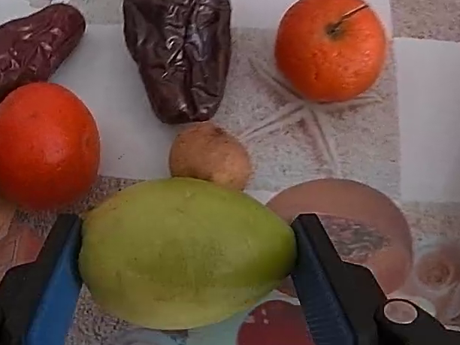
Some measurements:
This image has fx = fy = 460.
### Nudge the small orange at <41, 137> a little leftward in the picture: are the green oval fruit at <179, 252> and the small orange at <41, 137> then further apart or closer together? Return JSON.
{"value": "further apart"}

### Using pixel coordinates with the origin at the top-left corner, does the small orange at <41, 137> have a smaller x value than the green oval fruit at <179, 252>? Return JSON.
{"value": "yes"}

